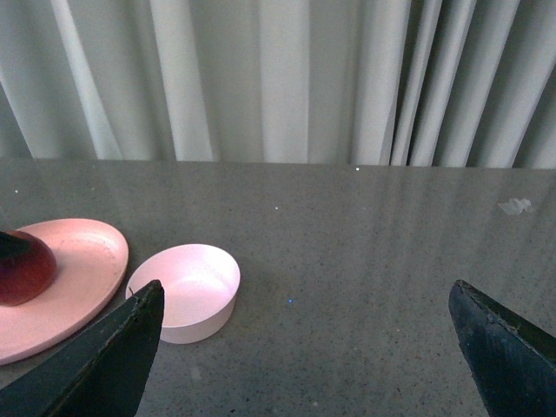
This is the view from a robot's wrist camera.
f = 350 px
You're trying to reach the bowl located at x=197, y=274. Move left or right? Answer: left
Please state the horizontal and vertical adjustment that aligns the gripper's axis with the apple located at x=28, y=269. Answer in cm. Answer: left: 29.3 centimeters, then down: 18.2 centimeters
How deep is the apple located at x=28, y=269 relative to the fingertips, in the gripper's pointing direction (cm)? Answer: approx. 22.8 centimeters
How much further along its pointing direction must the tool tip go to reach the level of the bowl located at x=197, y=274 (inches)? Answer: approx. 10.3 inches
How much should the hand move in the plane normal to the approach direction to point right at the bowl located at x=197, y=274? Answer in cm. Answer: left: 11.0 centimeters, then down: 21.4 centimeters
